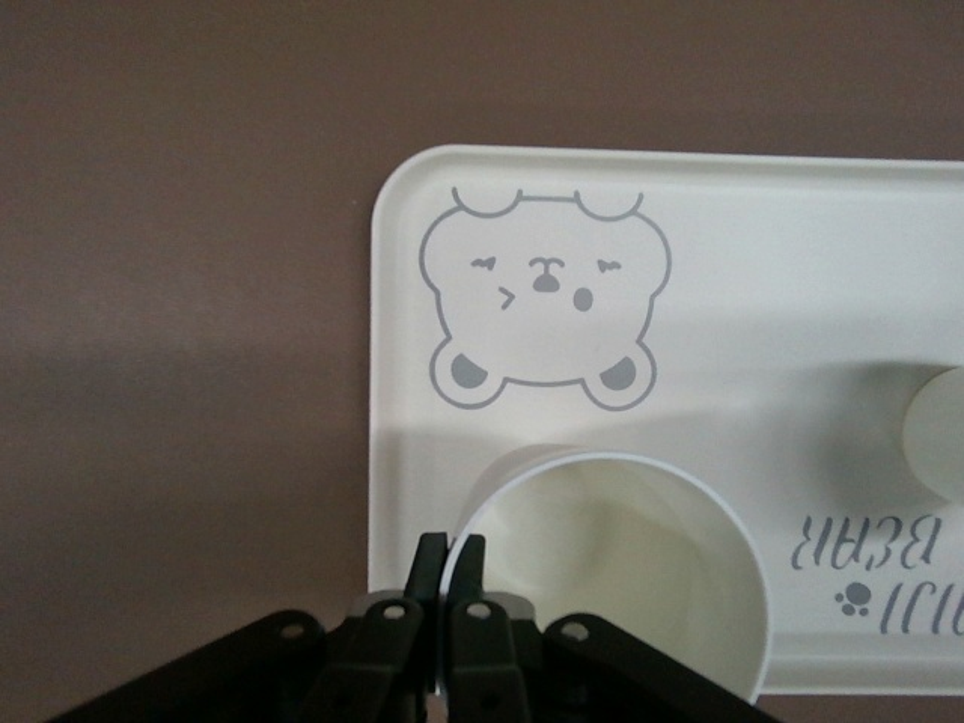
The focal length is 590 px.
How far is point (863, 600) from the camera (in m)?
0.252
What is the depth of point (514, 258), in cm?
23.9
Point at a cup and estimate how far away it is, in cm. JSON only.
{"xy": [936, 413], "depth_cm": 23.3}
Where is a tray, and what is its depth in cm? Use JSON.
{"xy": [738, 320], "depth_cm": 24.4}
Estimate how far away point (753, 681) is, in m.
0.133
